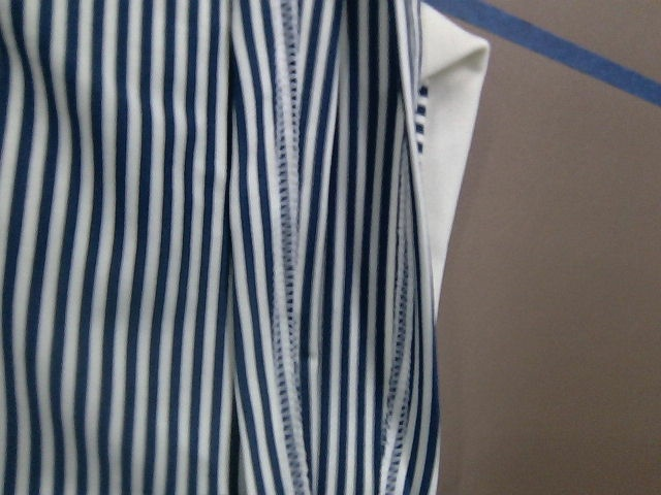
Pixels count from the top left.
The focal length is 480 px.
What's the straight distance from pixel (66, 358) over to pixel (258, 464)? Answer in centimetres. 6.5 centimetres
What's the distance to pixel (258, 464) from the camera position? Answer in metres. 0.148 metres
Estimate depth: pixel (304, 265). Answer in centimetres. 15.1 centimetres
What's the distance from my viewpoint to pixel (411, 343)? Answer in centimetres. 15.7 centimetres
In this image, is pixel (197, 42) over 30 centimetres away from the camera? no
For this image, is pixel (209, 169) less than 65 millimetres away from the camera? no
